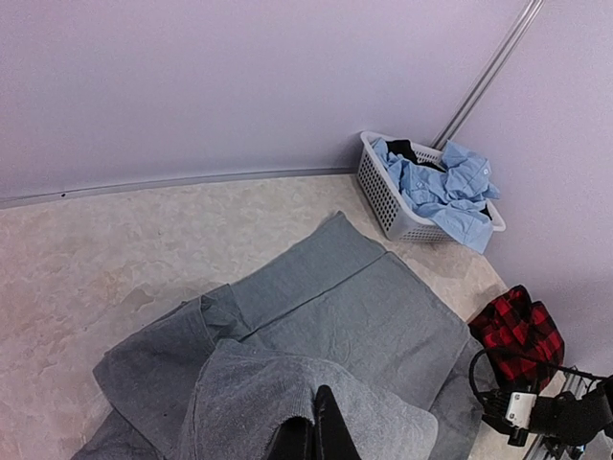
What distance is there between the spot at pixel (x=69, y=226) and the basket located at (x=378, y=182), in centimetres? Answer: 55.0 cm.
